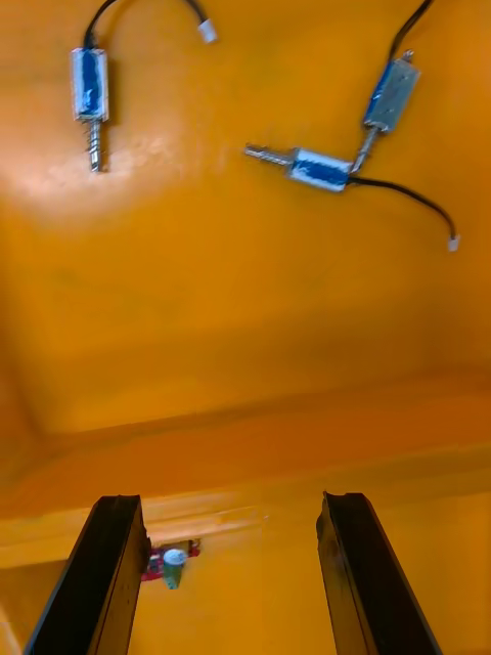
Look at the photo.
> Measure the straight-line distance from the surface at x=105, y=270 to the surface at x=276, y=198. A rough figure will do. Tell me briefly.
About 10 cm apart.
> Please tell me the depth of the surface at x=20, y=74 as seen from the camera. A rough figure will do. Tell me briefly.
Estimated at 20 cm.
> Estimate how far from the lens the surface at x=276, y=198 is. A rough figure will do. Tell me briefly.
Looks like 22 cm.
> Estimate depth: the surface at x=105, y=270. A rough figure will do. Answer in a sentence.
The surface at x=105, y=270 sits about 23 cm away.
